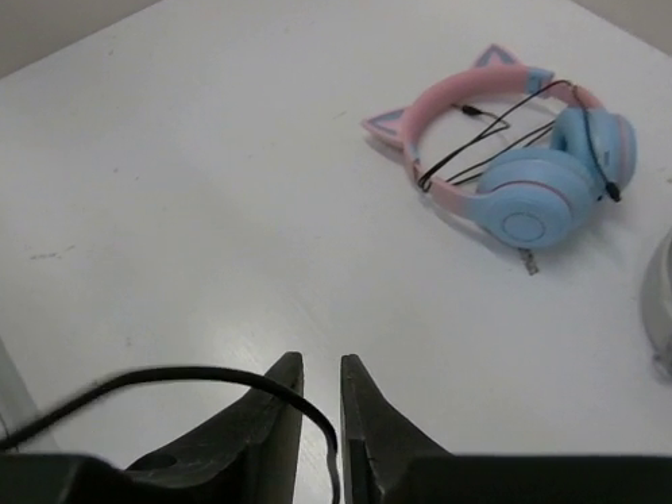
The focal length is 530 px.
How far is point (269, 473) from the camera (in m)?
0.087
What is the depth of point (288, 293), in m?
0.441
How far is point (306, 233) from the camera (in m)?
0.470
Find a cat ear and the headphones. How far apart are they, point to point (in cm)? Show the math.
Cat ear: at (385, 126), depth ~ 49.6 cm
Headphones: at (537, 193), depth ~ 39.1 cm
Gap across the image ~ 13.4 cm
Depth gap = 49.6 - 39.1 = 10.5 cm
Total distance = sqrt(gap across the image**2 + depth gap**2) = sqrt(13.4**2 + 10.5**2) = 17.0 cm
